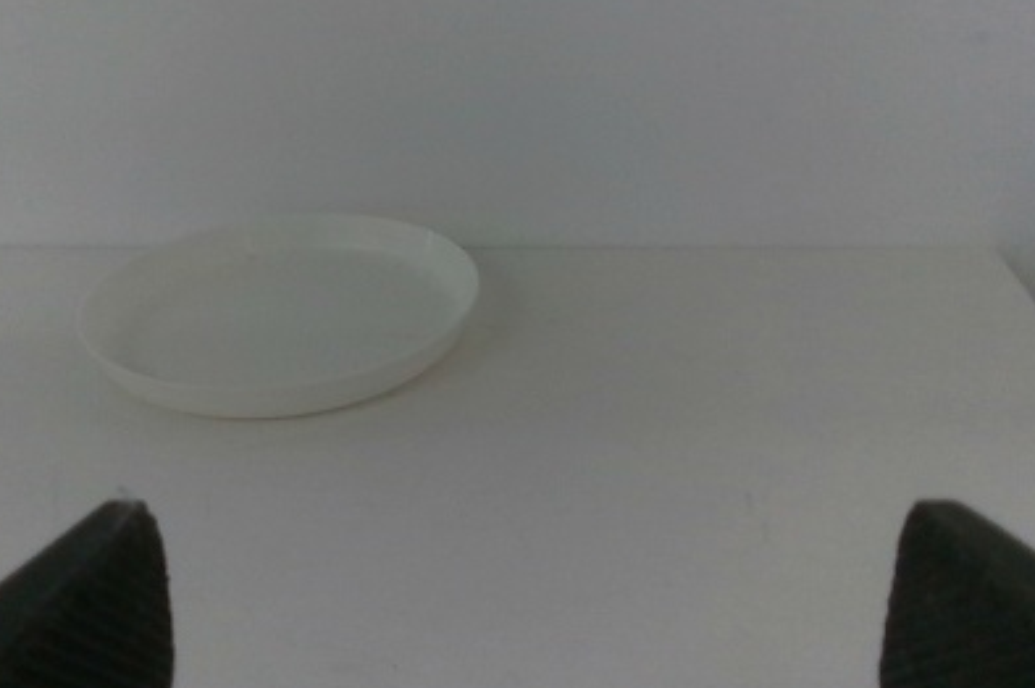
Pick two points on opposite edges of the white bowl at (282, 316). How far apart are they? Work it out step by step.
Physical size ≈ 18.2 cm
Opposite edges: (80, 316), (466, 316)
Apparent size = 466 - 80 = 386 px
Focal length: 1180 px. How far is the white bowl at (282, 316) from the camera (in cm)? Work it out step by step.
Distance = focal length × physical size / apparent size = 1180 × 18.2 / 386 = 55.6 cm
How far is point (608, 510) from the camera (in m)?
0.43
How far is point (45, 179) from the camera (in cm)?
65.4
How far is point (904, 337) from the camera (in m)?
0.54
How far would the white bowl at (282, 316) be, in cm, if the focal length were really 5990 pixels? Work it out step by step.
Distance = focal length × physical size / apparent size = 5990 × 18.2 / 386 = 282.4 cm
